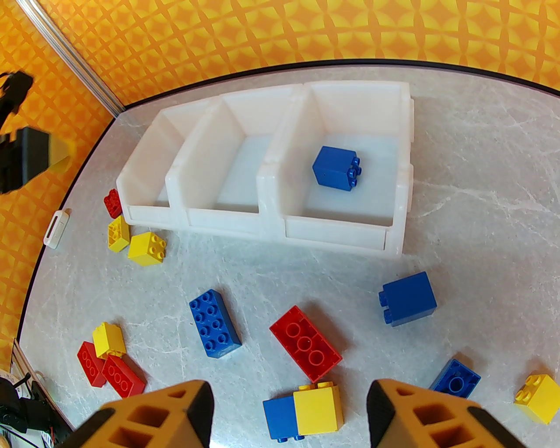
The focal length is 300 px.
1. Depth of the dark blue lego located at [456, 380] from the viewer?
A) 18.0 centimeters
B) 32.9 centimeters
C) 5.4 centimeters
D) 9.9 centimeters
A
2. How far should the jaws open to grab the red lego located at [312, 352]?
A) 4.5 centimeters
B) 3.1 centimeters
B
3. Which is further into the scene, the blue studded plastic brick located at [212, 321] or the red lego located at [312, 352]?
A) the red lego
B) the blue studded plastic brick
B
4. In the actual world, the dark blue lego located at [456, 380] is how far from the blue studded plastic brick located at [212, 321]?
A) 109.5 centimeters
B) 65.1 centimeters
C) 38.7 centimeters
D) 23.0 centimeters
D
